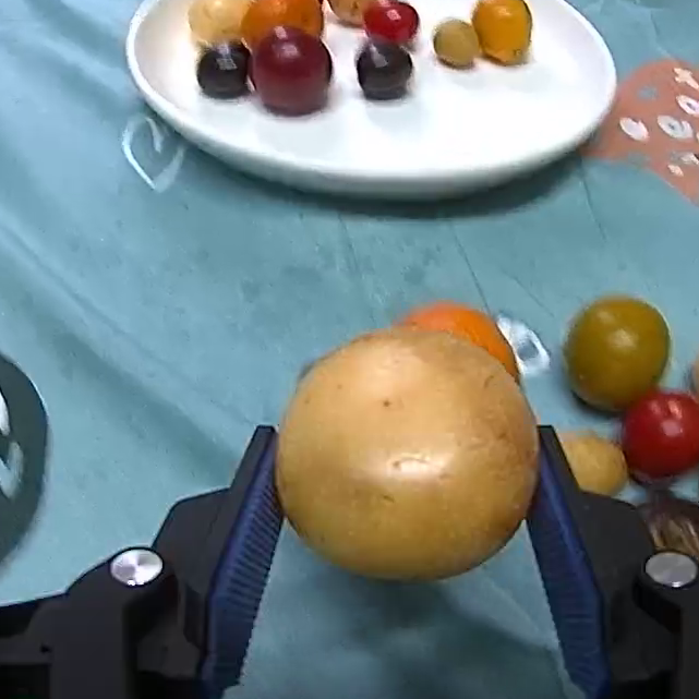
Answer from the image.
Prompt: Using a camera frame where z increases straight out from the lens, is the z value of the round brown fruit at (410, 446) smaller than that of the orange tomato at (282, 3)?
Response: yes

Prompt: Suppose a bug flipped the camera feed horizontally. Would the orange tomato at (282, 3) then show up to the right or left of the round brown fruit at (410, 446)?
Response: right

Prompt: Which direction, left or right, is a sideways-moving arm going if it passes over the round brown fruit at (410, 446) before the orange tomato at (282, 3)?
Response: left

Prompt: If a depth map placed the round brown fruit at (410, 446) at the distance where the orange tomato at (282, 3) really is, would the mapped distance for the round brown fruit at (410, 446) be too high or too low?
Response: too high

